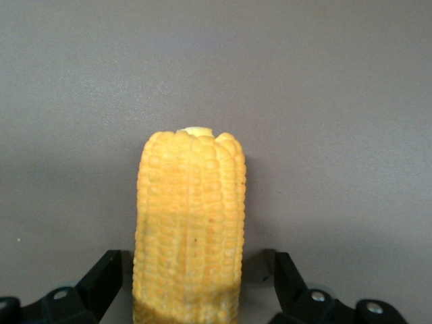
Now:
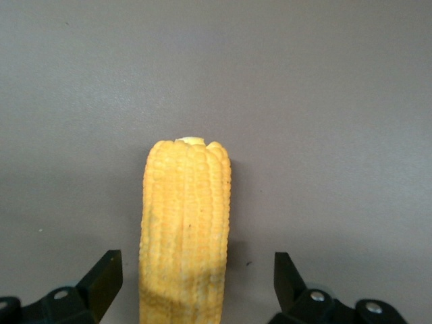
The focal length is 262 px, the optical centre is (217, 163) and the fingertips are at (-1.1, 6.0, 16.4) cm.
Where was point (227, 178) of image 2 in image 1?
[242, 178]
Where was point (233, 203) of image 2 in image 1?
[248, 208]
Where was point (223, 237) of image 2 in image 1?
[237, 253]
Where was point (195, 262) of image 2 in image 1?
[202, 285]
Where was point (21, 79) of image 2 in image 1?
out of view
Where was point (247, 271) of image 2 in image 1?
[264, 285]
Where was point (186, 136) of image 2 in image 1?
[190, 126]
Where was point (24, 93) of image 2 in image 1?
out of view
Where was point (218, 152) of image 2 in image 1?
[230, 146]
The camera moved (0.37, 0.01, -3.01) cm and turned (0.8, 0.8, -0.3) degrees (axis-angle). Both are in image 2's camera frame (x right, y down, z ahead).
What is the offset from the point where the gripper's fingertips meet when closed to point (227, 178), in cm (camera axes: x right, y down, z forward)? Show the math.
Same point in image 1: (242, 178)
Lens distortion: small
Without the rotation = (242, 178) rotated by (-0.8, -0.8, 0.3) degrees = (238, 182)
Parallax in x = 238 - 227 = 11 px
Pixels from centre = 238 - 217 = 21 px
Depth = (focal length * move right - pixels from centre * move ahead) / parallax = (262 * 0.37 - 21 * (-3.01)) / 11 = (96.94 - (-63.21)) / 11 = 160.15 / 11 = 14.6 cm
Right of the camera = (x - centre x) * depth / focal length = (227 - 217) * 14.6 / 262 = 0.6 cm
Down from the camera = (y - centre y) * depth / focal length = (178 - 163) * 14.6 / 262 = 0.8 cm
Offset = (right, down, depth) - fingertips = (0.6, 0.8, 14.6) - (-1.1, 6.0, 16.4) = (1.7, -5.2, -1.8) cm
Between the fingers? no
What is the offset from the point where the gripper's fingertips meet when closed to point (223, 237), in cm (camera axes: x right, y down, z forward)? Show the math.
Same point in image 1: (237, 253)
Lens distortion: small
Without the rotation = (237, 253) rotated by (-0.8, -0.8, 0.3) degrees = (233, 257)
Parallax in y = 257 - 237 = 20 px
Pixels from centre = 257 - 163 = 94 px
Depth = (focal length * move down - pixels from centre * move ahead) / parallax = (262 * 0.01 - 94 * (-3.01)) / 20 = (2.62 - (-282.94)) / 20 = 285.56 / 20 = 14.3 cm
Right of the camera = (x - centre x) * depth / focal length = (223 - 217) * 14.3 / 262 = 0.3 cm
Down from the camera = (y - centre y) * depth / focal length = (237 - 163) * 14.3 / 262 = 4.0 cm
Offset = (right, down, depth) - fingertips = (0.3, 4.0, 14.3) - (-1.1, 6.0, 16.4) = (1.4, -2.0, -2.1) cm
Between the fingers? no
